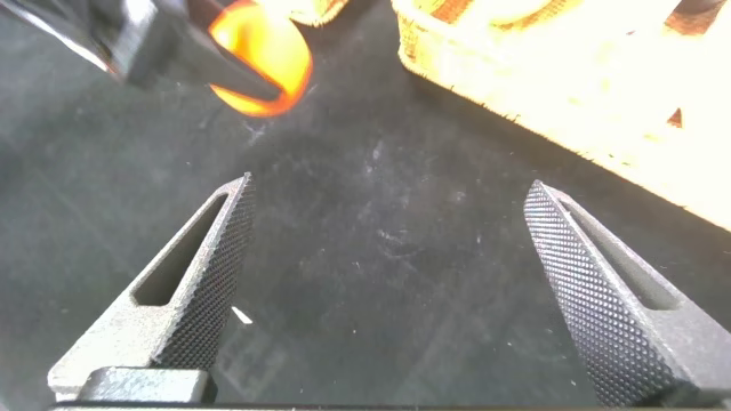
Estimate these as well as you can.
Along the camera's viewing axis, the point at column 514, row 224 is 11.5 inches out.
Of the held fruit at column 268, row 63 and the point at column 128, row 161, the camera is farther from the point at column 128, row 161.
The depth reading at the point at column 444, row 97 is 13.2 inches.
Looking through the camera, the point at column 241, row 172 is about 13.7 inches away.
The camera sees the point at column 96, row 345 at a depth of 2.9 inches.
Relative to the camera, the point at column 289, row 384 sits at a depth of 11.2 inches.
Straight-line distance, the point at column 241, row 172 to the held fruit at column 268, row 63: 5.3 inches.
